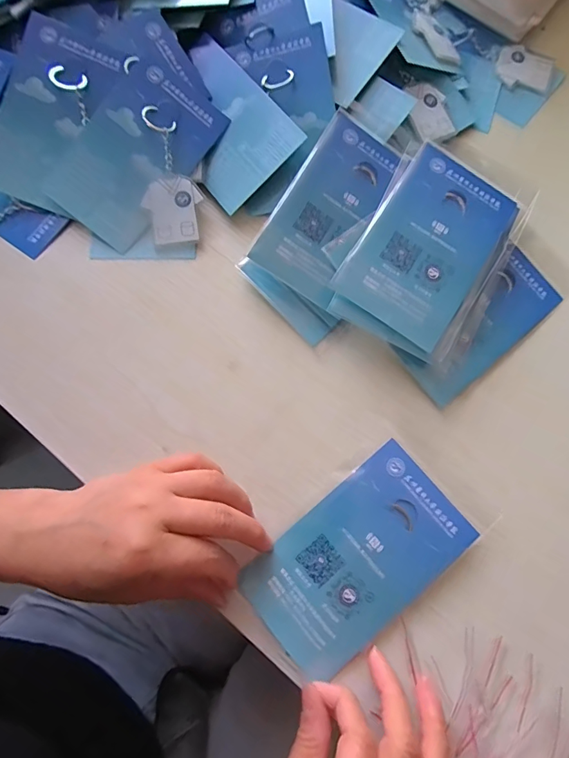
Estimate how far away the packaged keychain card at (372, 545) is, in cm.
27.0
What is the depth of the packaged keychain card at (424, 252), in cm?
30.1
